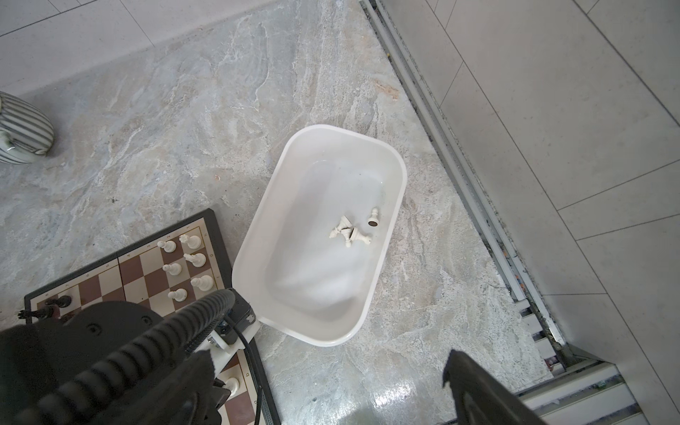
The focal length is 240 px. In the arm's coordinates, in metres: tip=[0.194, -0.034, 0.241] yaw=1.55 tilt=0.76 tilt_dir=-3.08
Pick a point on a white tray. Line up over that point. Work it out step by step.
White tray: at (305, 281)
Going straight down, the gripper lands at: (340, 322)
Gap right in the image: about -0.048 m
Gap up in the image: about 0.051 m
Image right, in the arm's axes = (cos(yaw), sin(yaw)) = (cos(1.55), sin(1.55)) = (0.021, 1.000)
Image up, in the arm's axes = (-sin(yaw), cos(yaw)) = (-1.000, 0.021)
Move = gap right * image right + gap up * image up = -0.048 * (0.021, 1.000) + 0.051 * (-1.000, 0.021) = (-0.052, -0.047) m
New position = tip + move = (0.194, -0.034) + (-0.052, -0.047) = (0.142, -0.081) m
Length of the move = sqrt((-0.052)^2 + (-0.047)^2) = 0.070 m
Lined up to begin with (within 0.02 m)? 0.070 >= 0.02, so no
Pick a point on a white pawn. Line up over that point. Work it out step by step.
White pawn: at (173, 269)
Going straight down, the gripper lands at: (340, 322)
Gap right in the image: about -0.231 m
Gap up in the image: about 0.068 m
Image right, in the arm's axes = (cos(yaw), sin(yaw)) = (cos(1.55), sin(1.55)) = (0.021, 1.000)
Image up, in the arm's axes = (-sin(yaw), cos(yaw)) = (-1.000, 0.021)
Move = gap right * image right + gap up * image up = -0.231 * (0.021, 1.000) + 0.068 * (-1.000, 0.021) = (-0.073, -0.230) m
New position = tip + move = (0.194, -0.034) + (-0.073, -0.230) = (0.121, -0.264) m
Length of the move = sqrt((-0.073)^2 + (-0.230)^2) = 0.241 m
Lined up to begin with (within 0.02 m)? 0.241 >= 0.02, so no
